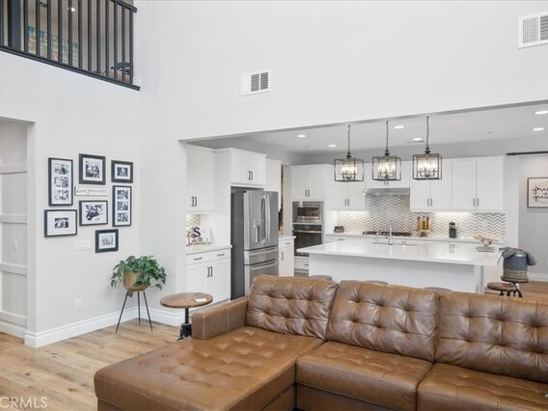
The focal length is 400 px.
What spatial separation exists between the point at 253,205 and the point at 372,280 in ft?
7.15

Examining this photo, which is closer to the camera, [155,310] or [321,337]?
[321,337]

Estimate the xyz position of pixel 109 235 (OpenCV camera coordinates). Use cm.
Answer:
(-204, 38, 493)

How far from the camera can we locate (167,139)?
511cm

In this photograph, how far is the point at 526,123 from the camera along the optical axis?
20.3 feet

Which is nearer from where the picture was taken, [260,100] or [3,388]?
[3,388]

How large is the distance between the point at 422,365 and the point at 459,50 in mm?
2560

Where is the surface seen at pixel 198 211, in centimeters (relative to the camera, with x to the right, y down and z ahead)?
(-114, 9, 600)

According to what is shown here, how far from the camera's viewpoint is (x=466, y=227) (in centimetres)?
806

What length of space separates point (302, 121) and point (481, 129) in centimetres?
395

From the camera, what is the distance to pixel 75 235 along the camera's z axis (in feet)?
14.9

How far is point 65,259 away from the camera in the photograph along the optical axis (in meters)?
4.46

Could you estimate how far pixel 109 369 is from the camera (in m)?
2.53

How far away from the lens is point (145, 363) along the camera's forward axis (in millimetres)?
2629

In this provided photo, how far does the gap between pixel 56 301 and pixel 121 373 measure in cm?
241

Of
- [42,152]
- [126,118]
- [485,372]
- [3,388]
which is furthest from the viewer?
[126,118]

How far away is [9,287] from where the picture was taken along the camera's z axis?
4.62 metres

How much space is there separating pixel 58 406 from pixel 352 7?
428 centimetres

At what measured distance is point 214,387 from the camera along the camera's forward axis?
2296 mm

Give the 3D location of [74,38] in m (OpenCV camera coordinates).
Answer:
(-3.80, -3.19, 7.54)

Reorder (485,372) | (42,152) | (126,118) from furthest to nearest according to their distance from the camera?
(126,118), (42,152), (485,372)

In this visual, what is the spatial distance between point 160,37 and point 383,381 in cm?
482

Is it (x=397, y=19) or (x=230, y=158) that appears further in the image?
(x=230, y=158)
